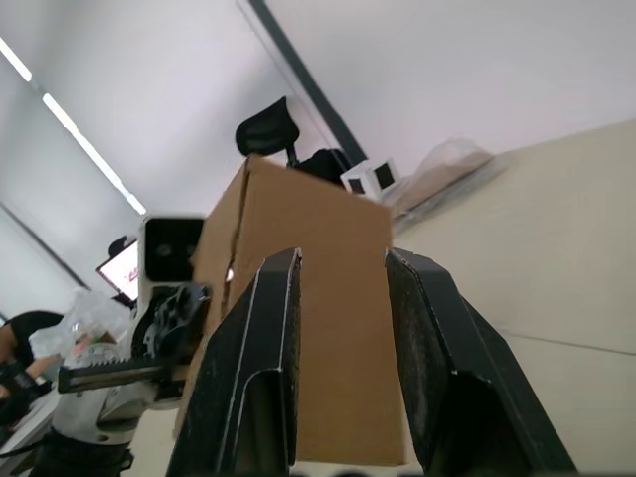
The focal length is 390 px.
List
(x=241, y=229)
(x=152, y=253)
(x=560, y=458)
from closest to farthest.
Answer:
(x=560, y=458), (x=241, y=229), (x=152, y=253)

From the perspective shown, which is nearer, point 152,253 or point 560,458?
point 560,458

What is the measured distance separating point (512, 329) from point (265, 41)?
1090 millimetres

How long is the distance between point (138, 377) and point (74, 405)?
14.5cm

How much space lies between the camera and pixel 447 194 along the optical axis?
0.63 m

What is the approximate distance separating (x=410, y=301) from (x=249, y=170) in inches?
2.78

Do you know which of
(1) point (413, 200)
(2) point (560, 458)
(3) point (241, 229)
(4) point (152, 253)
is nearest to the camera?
(2) point (560, 458)

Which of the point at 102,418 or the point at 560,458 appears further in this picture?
the point at 102,418

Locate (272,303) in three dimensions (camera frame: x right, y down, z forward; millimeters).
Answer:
(-8, 12, 70)

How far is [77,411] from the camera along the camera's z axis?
0.28 metres

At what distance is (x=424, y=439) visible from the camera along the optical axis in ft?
0.23

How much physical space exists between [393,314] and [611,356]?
0.27 meters

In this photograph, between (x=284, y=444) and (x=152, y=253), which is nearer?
(x=284, y=444)

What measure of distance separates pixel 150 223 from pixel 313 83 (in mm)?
1036

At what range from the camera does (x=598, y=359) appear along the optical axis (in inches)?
10.81

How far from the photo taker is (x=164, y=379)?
196 millimetres

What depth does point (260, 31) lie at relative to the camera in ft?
3.72

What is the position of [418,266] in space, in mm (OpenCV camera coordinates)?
(20, 6, 80)

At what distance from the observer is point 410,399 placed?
0.248ft

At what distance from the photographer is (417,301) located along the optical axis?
2.85 inches

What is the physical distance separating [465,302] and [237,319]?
4.1cm

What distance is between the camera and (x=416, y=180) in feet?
2.25

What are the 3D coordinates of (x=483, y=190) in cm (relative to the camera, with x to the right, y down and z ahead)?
(25.4, -7.3, 59.9)
